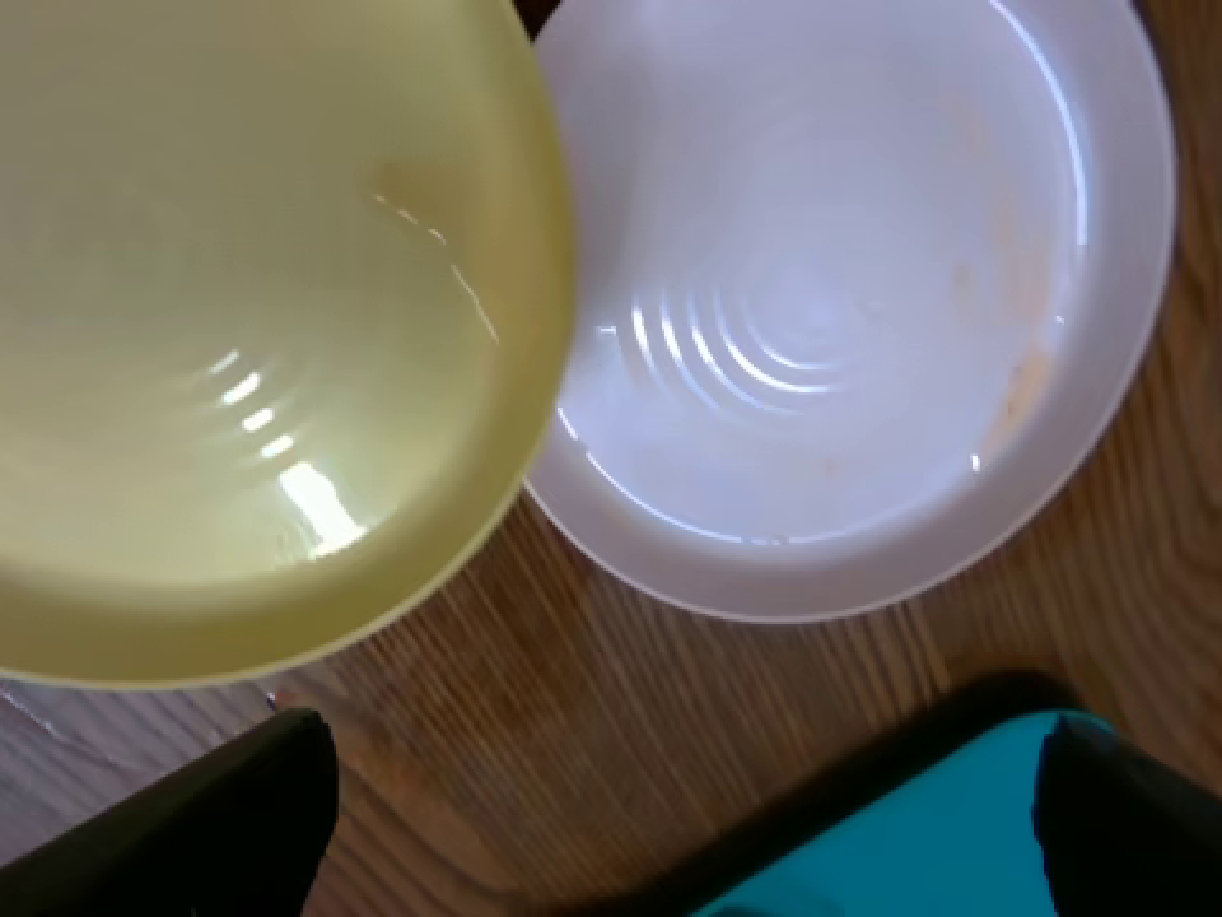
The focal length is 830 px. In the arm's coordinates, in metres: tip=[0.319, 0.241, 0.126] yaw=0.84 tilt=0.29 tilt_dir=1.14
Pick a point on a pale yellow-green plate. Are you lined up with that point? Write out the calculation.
Pale yellow-green plate: pixel (220, 258)
Where the gripper would land: (553, 438)
Gap right in the picture: about -0.069 m
Gap up in the picture: about 0.041 m
Picture right, in the arm's axes = (cos(yaw), sin(yaw)) = (cos(0.84), sin(0.84)) = (0.667, 0.745)
Picture up, in the arm's axes = (-sin(yaw), cos(yaw)) = (-0.745, 0.667)
Move = gap right * picture right + gap up * picture up = -0.069 * (0.667, 0.745) + 0.041 * (-0.745, 0.667) = (-0.077, -0.024) m
Goal = tip + move = (0.319, 0.241) + (-0.077, -0.024) = (0.242, 0.217) m
Distance to move = sqrt((-0.077)^2 + (-0.024)^2) = 0.081 m
Lined up (within 0.02 m)? 0.081 >= 0.02, so no
